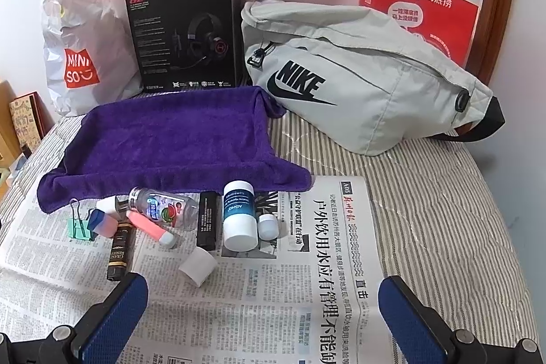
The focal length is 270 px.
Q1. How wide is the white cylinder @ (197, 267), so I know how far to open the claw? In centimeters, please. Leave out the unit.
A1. 2.7

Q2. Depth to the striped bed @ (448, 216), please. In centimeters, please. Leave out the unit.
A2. 32.2

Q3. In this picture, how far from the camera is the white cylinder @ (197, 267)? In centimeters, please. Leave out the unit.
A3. 25.4

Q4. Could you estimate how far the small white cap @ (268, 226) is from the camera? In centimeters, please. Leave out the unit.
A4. 29.5

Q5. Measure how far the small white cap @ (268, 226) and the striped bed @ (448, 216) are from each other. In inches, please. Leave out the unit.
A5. 10.2

